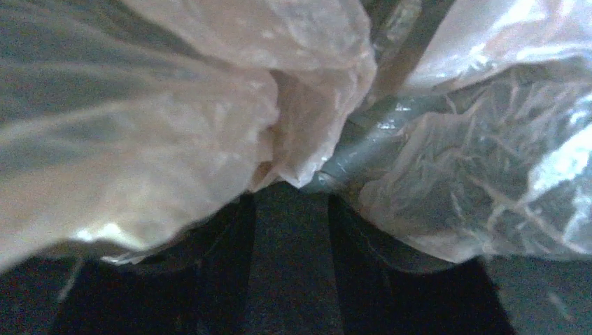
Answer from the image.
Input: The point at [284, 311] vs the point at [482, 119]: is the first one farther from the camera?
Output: Yes.
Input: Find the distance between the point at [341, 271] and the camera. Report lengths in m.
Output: Somewhere near 0.122 m.
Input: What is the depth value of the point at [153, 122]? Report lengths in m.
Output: Maybe 0.109 m.
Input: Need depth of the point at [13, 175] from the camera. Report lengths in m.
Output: It's roughly 0.106 m from the lens.
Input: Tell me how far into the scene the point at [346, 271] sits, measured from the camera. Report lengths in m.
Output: Roughly 0.112 m from the viewpoint.
